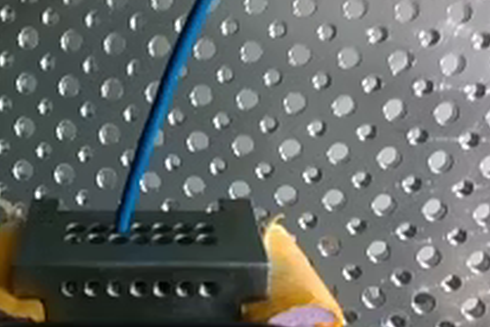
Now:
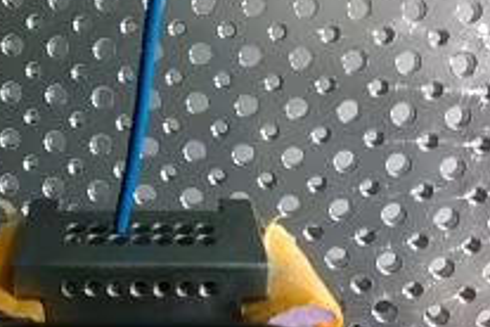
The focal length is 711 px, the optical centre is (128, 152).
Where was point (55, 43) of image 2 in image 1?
[112, 40]
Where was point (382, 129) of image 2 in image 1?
[424, 126]
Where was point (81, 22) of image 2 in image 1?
[138, 20]
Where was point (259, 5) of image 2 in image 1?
[309, 7]
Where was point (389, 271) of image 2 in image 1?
[429, 263]
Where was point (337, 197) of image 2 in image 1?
[380, 191]
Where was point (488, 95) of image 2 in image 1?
out of view
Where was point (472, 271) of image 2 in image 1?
out of view
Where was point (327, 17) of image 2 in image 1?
[375, 19]
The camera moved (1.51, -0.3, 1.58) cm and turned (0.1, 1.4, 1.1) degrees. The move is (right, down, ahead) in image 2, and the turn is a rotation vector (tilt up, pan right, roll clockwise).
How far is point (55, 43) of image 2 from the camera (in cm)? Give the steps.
In image 1: (112, 40)
Lens distortion: small
Without the rotation = (112, 40) rotated by (-0.1, -1.4, -1.1) degrees = (92, 42)
Disparity in x = 92 - 55 = 37 px
Pixels from centre = 92 - 128 = -36 px
Depth = (focal length · move right - pixels from centre · move ahead) / disparity = (711 · 1.51 - (-36) · 1.58) / 37 = (1073.61 - (-56.88)) / 37 = 1130.49 / 37 = 30.6 cm
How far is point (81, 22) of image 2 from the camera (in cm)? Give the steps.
In image 1: (138, 20)
Lens distortion: small
Without the rotation = (138, 20) rotated by (-0.1, -1.4, -1.1) degrees = (118, 21)
Disparity in x = 118 - 81 = 37 px
Pixels from centre = 118 - 128 = -10 px
Depth = (focal length · move right - pixels from centre · move ahead) / disparity = (711 · 1.51 - (-10) · 1.58) / 37 = (1073.61 - (-15.8)) / 37 = 1089.41 / 37 = 29.4 cm
